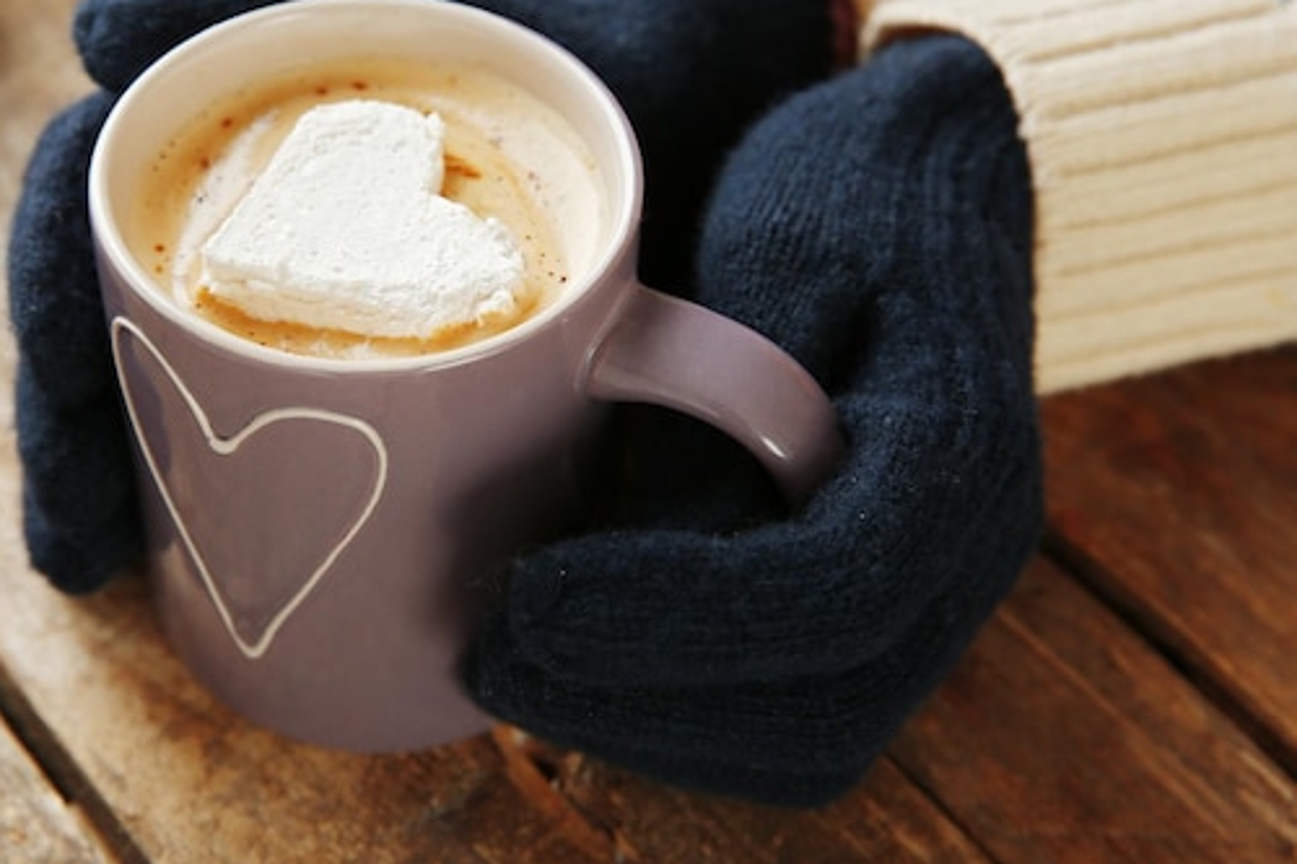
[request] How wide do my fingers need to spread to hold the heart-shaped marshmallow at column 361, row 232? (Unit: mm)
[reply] ~44mm
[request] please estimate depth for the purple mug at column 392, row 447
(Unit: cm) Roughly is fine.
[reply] ~42cm
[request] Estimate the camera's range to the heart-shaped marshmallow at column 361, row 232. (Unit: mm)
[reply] ~429mm
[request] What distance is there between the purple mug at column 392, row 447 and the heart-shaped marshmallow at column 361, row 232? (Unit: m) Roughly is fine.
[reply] ~0.03m
